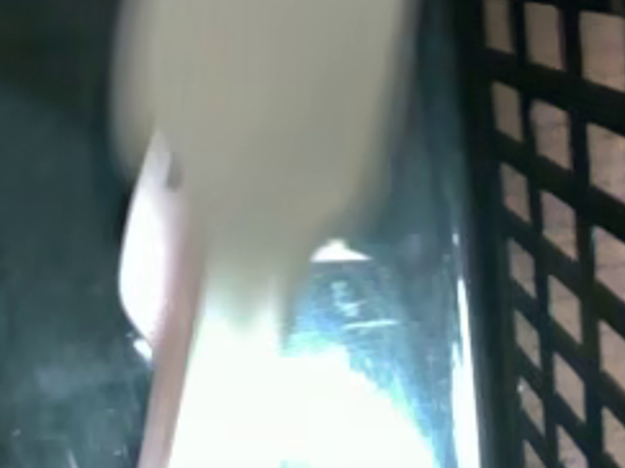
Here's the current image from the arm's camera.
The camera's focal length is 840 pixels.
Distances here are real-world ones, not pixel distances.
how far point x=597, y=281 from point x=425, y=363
Approx. 59 millimetres.
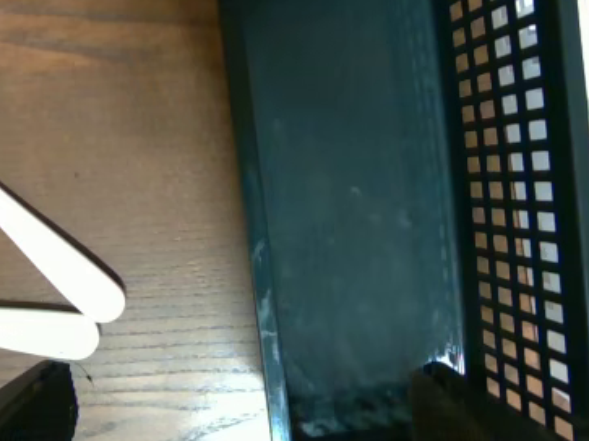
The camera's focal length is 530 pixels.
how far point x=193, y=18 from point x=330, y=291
Approx. 154 millimetres.
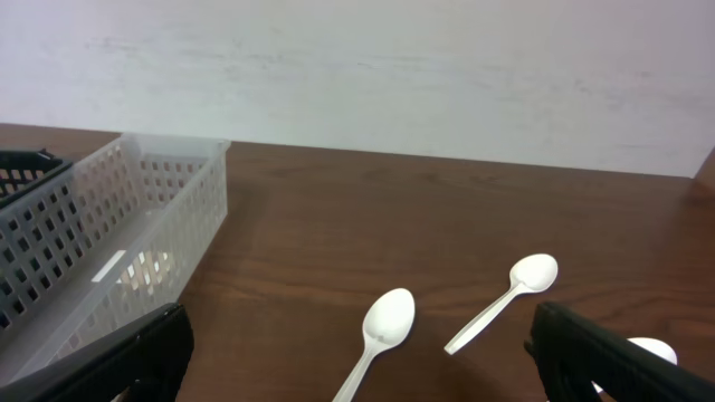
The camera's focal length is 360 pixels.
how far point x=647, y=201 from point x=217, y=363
Approx. 595 millimetres.
